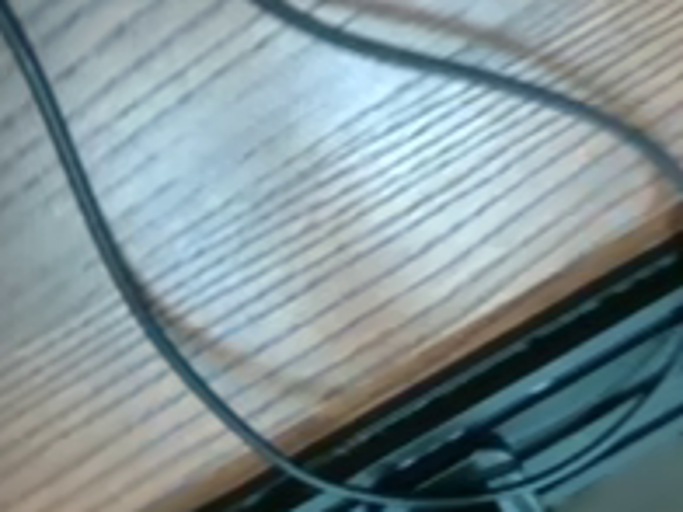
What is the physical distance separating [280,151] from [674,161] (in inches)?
4.47

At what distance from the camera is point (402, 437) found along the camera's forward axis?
1.087ft

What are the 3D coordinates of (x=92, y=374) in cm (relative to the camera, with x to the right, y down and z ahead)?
(-6.6, 3.2, 30.3)

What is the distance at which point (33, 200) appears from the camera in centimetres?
26.8

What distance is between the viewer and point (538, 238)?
1.048ft

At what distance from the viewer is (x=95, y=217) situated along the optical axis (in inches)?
10.79

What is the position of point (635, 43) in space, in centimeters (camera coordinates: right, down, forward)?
(7.6, -5.5, 29.1)

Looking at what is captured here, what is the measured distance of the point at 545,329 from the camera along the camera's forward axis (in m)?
0.33

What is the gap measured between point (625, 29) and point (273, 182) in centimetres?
9.7

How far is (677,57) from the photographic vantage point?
0.975 ft

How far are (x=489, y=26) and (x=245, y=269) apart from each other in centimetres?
8.8

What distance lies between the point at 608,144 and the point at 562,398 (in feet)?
0.25

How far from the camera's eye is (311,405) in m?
0.33

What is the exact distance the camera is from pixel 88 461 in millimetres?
321

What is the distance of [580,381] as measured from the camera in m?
0.33

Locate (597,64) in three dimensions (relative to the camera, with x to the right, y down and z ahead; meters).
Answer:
(0.066, -0.049, 0.291)

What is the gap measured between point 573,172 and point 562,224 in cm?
1.7
